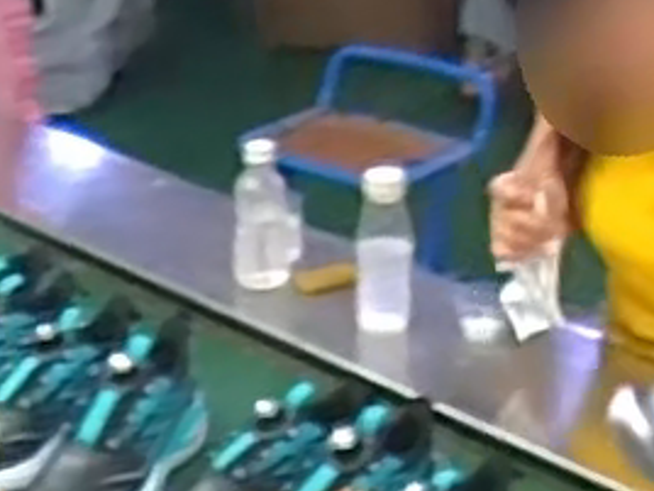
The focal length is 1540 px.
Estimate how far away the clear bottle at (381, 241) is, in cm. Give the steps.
Edge pixels: (384, 164), (384, 338)
True size ≈ 18.2 cm
Size in the image = 338 - 164 = 174 px
Depth = focal length · true size / size in the image = 1540 · 18.2 / 174 = 161.1 cm
